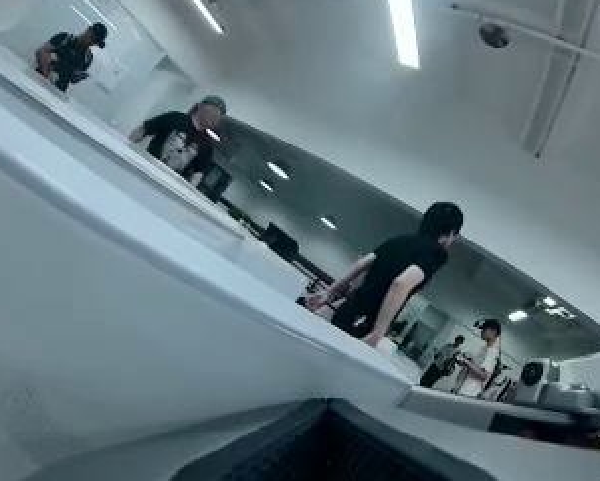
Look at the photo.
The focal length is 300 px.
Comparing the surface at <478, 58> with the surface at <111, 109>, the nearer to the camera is the surface at <478, 58>.
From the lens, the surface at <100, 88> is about three hundred ninety-seven centimetres away.
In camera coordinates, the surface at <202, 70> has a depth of five hundred seventeen centimetres.
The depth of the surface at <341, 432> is nine centimetres.
